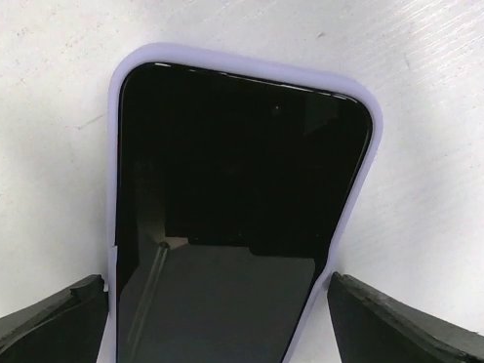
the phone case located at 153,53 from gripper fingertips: 8.5 centimeters
